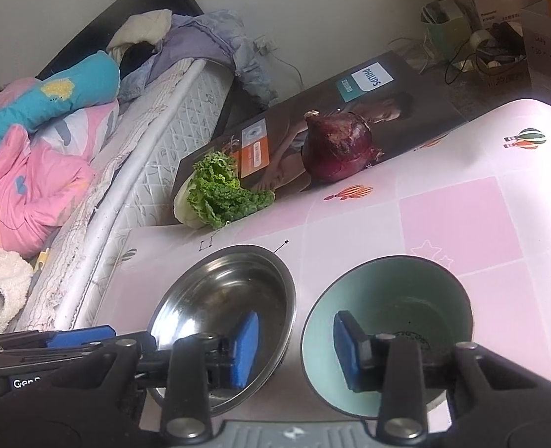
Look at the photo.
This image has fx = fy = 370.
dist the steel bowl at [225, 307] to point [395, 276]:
18.7 centimetres.
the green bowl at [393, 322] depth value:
24.7 centimetres.
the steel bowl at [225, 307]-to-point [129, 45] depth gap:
102.0 centimetres.
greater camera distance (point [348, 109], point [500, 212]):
Point [348, 109].
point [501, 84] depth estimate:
102.3 centimetres.
